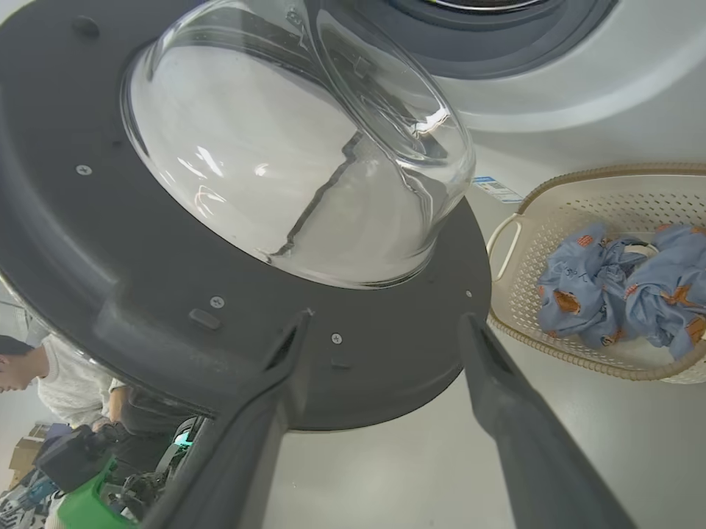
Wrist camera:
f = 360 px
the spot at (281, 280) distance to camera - 0.229 meters
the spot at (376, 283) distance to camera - 0.265 meters
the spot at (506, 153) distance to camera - 0.504 meters
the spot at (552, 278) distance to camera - 0.462 meters
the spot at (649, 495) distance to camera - 0.361 meters
